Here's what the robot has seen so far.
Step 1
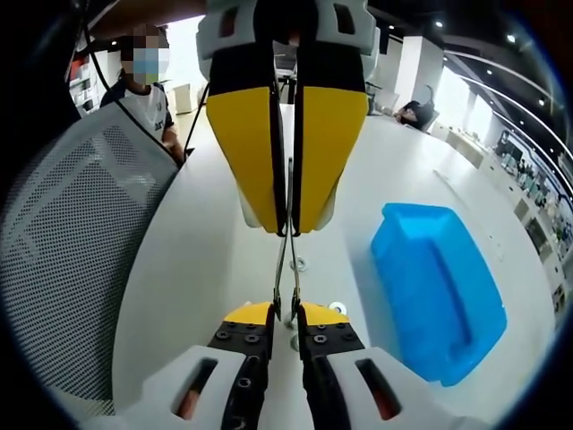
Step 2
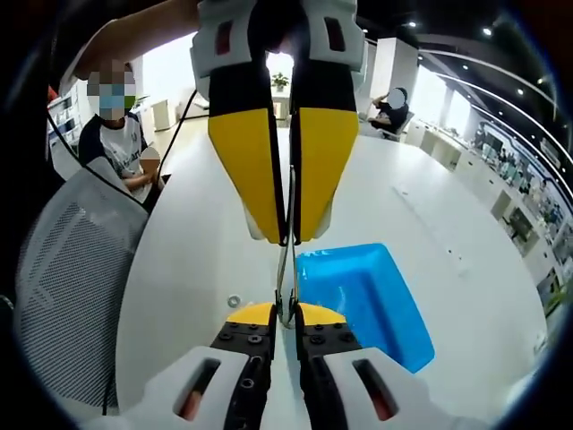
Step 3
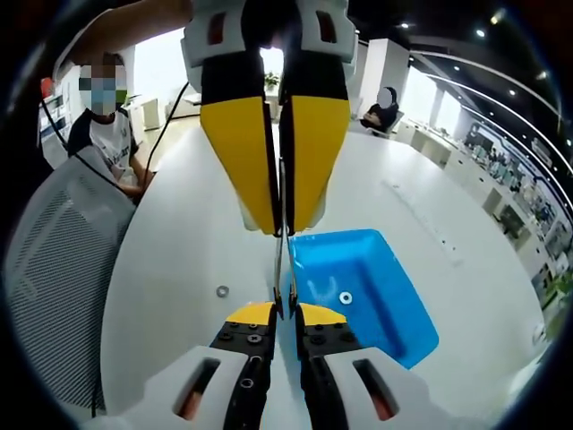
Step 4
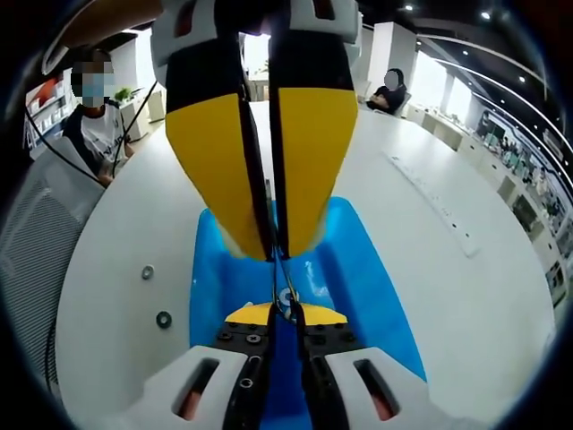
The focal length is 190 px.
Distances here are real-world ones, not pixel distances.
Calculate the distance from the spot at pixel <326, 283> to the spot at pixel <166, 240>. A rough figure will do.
About 168 millimetres, straight-line.

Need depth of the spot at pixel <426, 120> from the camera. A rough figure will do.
It's roughly 1977 millimetres from the lens.

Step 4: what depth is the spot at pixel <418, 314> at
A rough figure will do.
Close to 133 millimetres.

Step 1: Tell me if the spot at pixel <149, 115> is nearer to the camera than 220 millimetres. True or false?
False.

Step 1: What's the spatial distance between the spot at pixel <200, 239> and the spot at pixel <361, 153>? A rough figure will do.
It comes to 347 millimetres.

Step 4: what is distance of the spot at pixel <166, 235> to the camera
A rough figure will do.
I'd say 179 millimetres.

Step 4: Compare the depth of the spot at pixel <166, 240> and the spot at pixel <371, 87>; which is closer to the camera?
It's the spot at pixel <166, 240>.

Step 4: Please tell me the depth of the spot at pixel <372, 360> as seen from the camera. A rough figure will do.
Looks like 50 millimetres.

